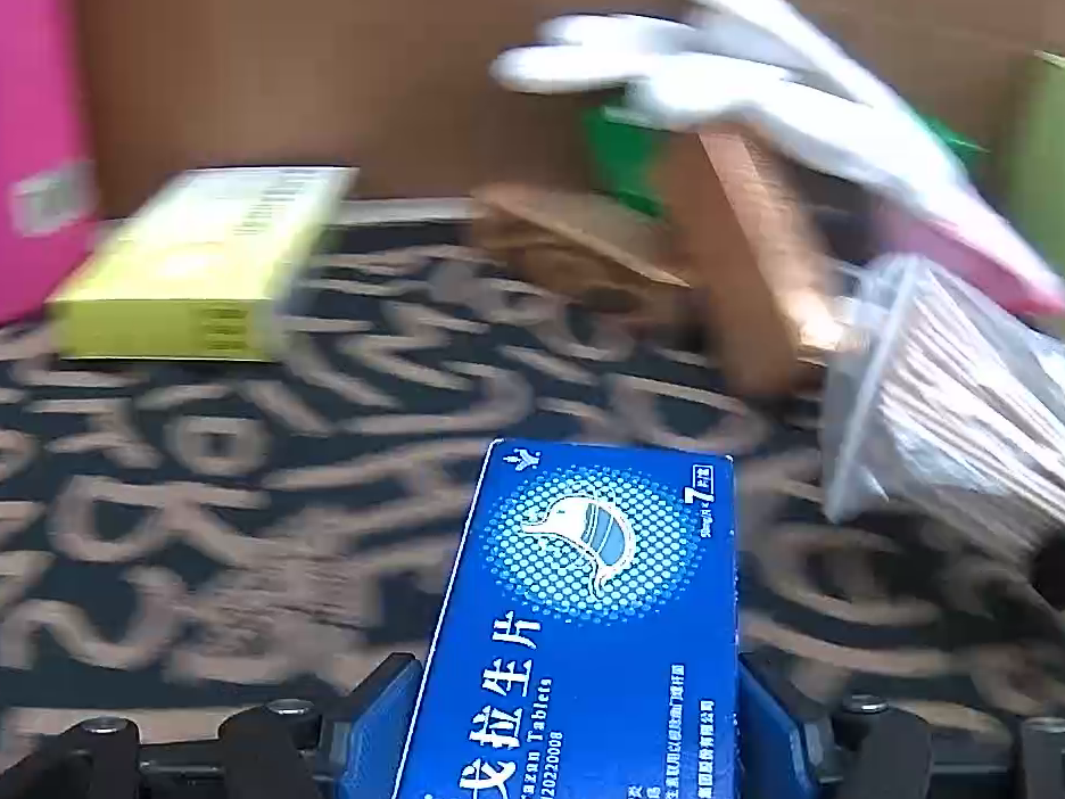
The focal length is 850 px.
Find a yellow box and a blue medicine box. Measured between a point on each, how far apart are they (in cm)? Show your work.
Yellow box: pixel (203, 263), depth ≈ 23.6 cm
Blue medicine box: pixel (588, 664), depth ≈ 13.7 cm
Difference in the image plane ≈ 14.9 cm
Depth difference = 23.6 - 13.7 = 9.9 cm
Total distance = √(difference in the image plane² + depth difference²) = √(14.9² + 9.9²) = 17.9 cm
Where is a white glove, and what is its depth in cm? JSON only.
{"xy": [748, 59], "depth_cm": 24.8}
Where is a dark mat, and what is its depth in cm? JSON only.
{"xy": [18, 516], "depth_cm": 18.5}
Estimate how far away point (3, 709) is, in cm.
14.7
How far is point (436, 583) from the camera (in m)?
0.188
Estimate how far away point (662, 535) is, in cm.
15.8
